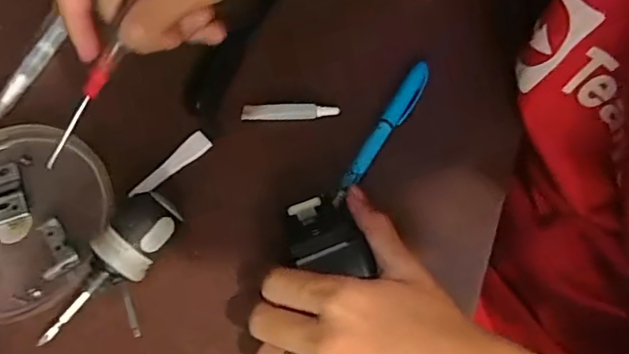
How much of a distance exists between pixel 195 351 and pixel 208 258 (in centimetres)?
5.8

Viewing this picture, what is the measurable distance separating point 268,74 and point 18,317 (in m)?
0.265

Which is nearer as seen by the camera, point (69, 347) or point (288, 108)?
point (69, 347)

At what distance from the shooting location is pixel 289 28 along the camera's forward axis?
44.7 cm

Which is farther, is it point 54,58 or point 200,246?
point 54,58

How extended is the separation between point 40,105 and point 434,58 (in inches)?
13.08

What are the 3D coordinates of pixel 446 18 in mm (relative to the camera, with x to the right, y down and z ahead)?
(116, -140, 465)

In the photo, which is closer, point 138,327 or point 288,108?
point 138,327

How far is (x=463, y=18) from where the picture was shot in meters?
0.465

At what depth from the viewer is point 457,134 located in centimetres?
49.1

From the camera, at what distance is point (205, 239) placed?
350mm

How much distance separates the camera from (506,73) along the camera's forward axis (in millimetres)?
480

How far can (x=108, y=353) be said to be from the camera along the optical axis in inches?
12.80

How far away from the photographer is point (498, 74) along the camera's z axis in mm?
481

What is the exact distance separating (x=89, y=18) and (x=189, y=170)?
0.127 m

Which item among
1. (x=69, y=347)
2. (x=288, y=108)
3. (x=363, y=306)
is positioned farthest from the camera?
(x=288, y=108)

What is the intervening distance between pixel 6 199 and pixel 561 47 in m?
0.373

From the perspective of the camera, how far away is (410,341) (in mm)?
251

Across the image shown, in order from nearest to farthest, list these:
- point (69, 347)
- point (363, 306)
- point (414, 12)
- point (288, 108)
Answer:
point (363, 306)
point (69, 347)
point (288, 108)
point (414, 12)

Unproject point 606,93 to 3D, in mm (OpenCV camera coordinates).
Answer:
(184, -53, 332)

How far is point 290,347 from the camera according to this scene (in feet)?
0.876

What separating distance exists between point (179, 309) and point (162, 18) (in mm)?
179

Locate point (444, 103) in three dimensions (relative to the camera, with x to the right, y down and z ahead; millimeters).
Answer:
(121, -68, 489)
